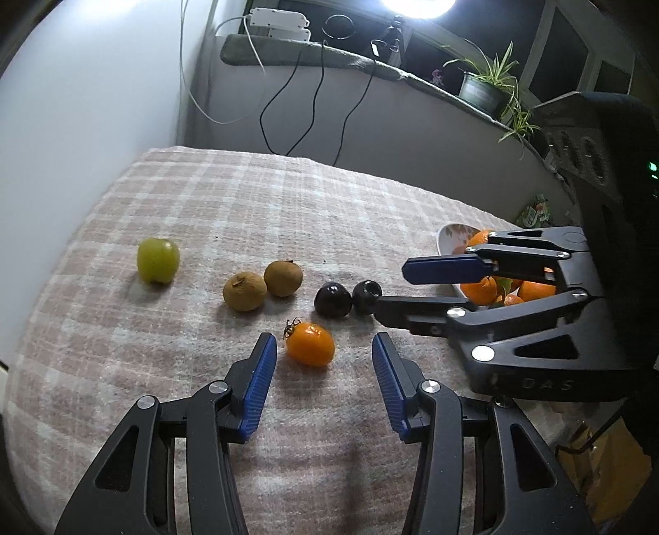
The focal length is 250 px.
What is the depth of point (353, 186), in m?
0.32
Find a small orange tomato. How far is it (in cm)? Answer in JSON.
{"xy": [309, 344], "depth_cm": 13.4}
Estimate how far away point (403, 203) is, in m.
0.33
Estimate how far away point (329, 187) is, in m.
0.30
